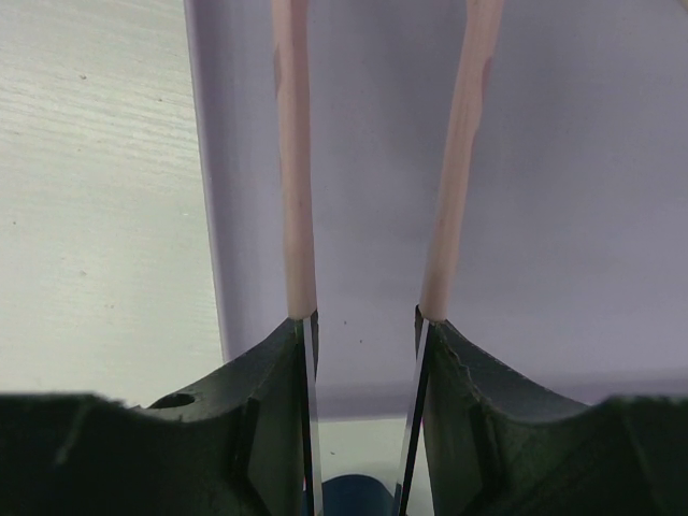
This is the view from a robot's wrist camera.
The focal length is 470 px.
From the viewpoint of this photo, the spot at pixel (514, 98) is 154 millimeters away.
Comparing the spot at pixel (19, 263) with the spot at pixel (685, 334), the nearer to the camera is the spot at pixel (19, 263).
The spot at pixel (104, 232) and the spot at pixel (685, 334) sit about 257 millimeters from each other.
Going straight from the spot at pixel (118, 84) to the spot at pixel (514, 98) covers 127 millimeters.
In this image, the depth of the spot at pixel (388, 447) is roughly 237 millimeters.
Of the spot at pixel (104, 232) and the spot at pixel (123, 364), the shallower in depth is the spot at pixel (104, 232).
From the lens, the spot at pixel (118, 84) is about 145 millimeters away.
